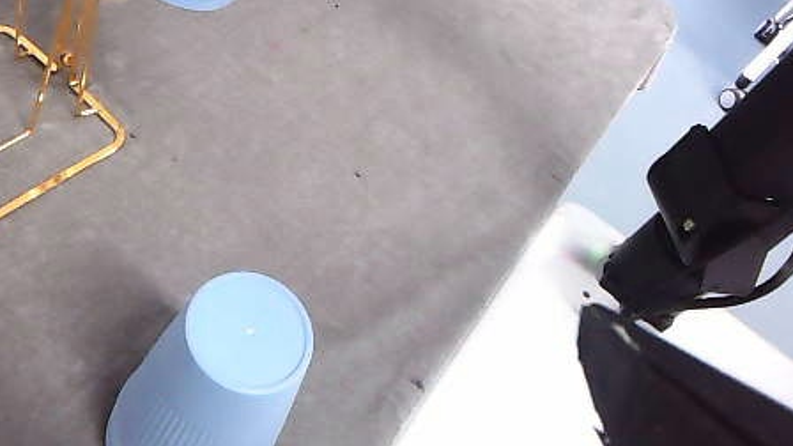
end effector lateral offset to the blue cup at [200, 413] (centimetres) = 3.5 left
the blue cup at [200, 413] vertical offset from gripper line, tool frame (centimetres) = 15.7 down
the blue cup at [200, 413] approach depth from fingertips (centimetres) = 17.3
